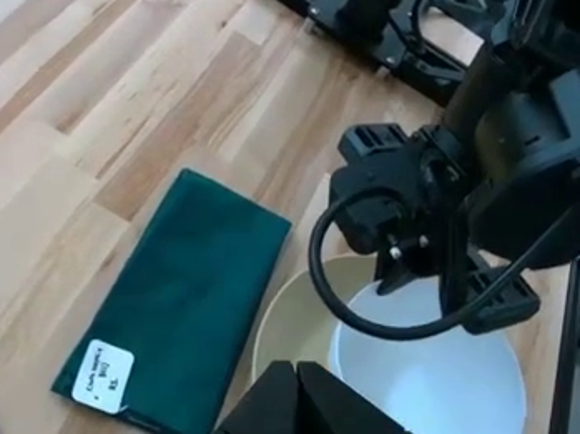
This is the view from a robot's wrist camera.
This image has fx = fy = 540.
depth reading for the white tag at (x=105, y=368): 397 millimetres
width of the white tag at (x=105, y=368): 33 millimetres
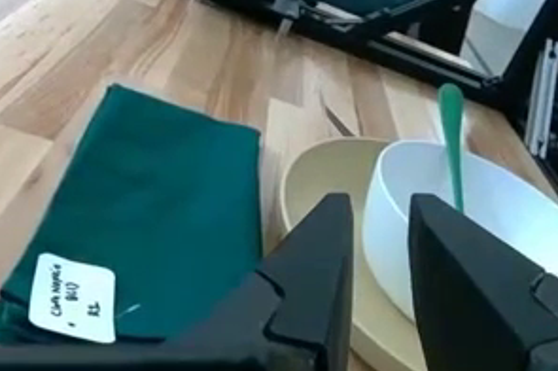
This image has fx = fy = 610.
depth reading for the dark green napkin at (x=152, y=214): 341 millimetres
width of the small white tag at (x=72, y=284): 33 millimetres
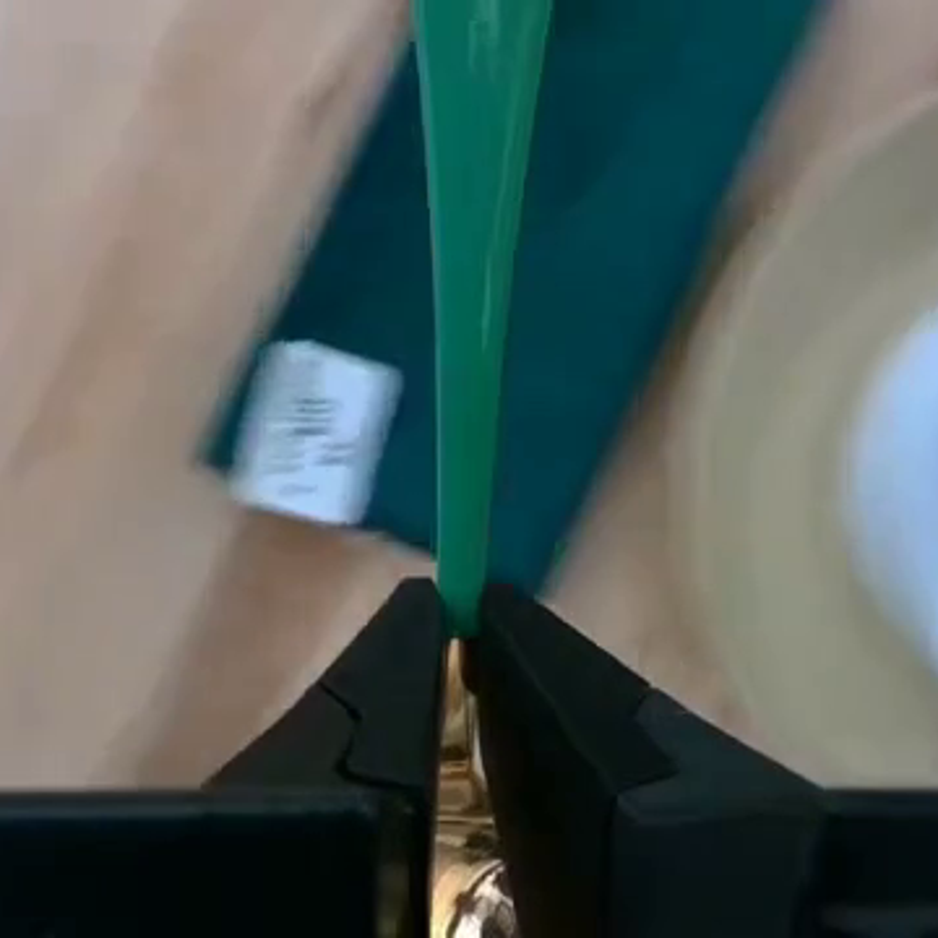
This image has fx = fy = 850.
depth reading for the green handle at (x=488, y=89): 89 millimetres
